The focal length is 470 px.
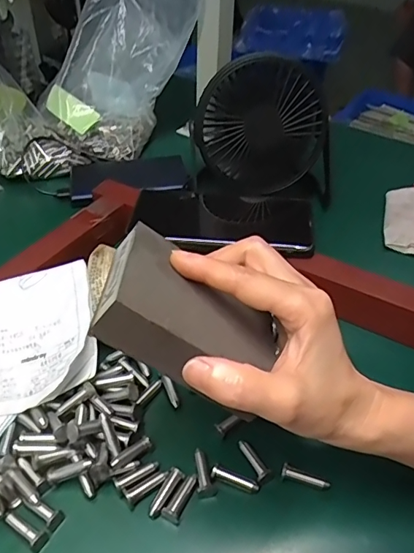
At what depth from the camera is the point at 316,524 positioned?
278 millimetres

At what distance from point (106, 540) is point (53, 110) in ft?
1.503

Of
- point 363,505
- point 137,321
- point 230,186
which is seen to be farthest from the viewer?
point 230,186

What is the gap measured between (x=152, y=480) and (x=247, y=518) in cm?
6.2

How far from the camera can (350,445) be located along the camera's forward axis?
0.241m

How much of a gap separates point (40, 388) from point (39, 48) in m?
0.567

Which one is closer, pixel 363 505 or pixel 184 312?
pixel 184 312

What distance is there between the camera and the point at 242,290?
9.24 inches

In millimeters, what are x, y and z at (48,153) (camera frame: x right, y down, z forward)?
(-181, -140, 542)

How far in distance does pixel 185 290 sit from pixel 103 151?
0.364 m

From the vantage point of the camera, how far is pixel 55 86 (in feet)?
1.816

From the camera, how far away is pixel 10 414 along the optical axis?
12.53 inches

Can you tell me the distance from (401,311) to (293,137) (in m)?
0.244

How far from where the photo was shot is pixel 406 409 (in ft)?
0.806

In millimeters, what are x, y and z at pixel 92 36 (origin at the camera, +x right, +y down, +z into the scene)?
(-135, -283, 565)

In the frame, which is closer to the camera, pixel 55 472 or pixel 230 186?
pixel 55 472

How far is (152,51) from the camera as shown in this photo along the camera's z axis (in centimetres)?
56.1

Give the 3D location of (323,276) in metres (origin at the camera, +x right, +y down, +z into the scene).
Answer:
(0.093, 0.001, 0.377)

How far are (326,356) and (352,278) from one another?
0.512 feet

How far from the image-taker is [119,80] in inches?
22.98

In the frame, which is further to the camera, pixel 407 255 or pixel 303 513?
pixel 407 255

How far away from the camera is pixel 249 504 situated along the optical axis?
11.28 inches

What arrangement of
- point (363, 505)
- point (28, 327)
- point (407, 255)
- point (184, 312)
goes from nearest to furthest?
1. point (184, 312)
2. point (363, 505)
3. point (28, 327)
4. point (407, 255)
